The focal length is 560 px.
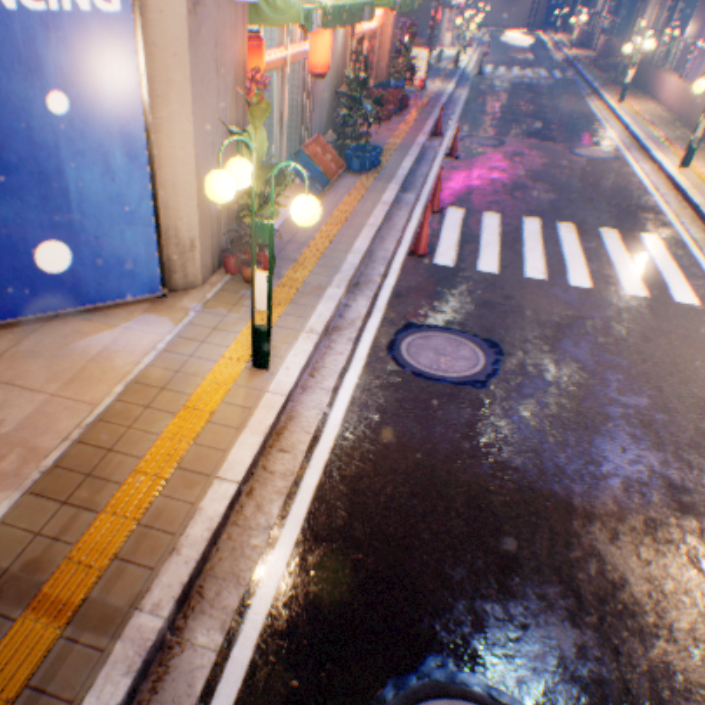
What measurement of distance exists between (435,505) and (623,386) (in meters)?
3.38

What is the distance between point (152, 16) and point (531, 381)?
5.83 m

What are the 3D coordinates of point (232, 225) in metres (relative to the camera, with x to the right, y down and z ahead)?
(-1.87, -1.89, 8.58)

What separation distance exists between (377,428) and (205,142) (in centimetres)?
422

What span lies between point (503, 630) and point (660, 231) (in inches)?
419

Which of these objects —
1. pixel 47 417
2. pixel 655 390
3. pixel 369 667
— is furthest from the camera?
pixel 655 390

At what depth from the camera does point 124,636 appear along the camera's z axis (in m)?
3.40

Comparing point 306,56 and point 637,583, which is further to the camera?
point 306,56

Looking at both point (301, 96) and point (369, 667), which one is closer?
point (369, 667)

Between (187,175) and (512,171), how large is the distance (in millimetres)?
10763

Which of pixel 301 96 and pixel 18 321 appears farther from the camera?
pixel 301 96

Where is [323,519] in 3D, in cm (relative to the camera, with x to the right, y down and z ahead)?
(-27, 147, 476)

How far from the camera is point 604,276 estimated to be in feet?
33.0

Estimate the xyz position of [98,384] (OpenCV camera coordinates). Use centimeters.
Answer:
(-272, 35, 567)

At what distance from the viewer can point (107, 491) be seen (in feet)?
14.6

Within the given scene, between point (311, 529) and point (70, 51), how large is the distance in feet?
17.0

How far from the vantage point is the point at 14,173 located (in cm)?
570

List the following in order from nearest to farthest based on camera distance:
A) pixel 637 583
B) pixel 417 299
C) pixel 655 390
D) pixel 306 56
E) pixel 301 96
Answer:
1. pixel 637 583
2. pixel 655 390
3. pixel 417 299
4. pixel 306 56
5. pixel 301 96

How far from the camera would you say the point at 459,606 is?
4206mm

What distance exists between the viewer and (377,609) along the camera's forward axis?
4075mm

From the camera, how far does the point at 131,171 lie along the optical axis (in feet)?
20.9

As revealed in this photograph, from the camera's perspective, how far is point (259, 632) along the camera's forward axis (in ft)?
12.4

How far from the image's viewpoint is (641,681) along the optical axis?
154 inches
